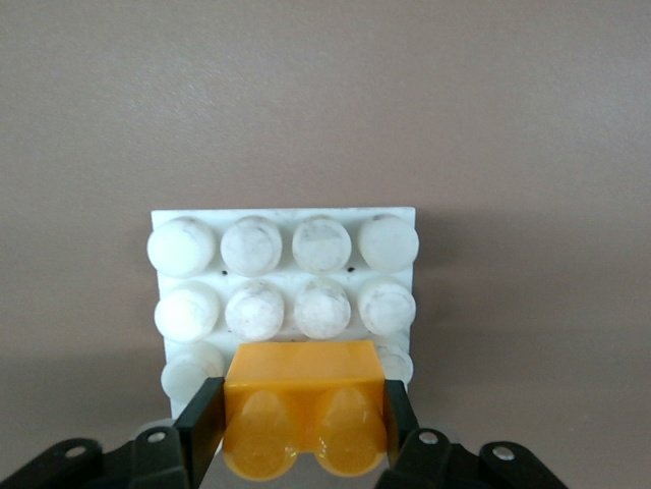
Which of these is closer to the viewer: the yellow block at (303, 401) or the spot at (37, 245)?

The yellow block at (303, 401).

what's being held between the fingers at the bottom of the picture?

an orange toy brick

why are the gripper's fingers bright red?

they aren't red, the gripper's fingers are black.

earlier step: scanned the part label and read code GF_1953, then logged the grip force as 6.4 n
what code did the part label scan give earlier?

the part label scan gave GF_1953.

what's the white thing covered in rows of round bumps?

a studded toy building plate

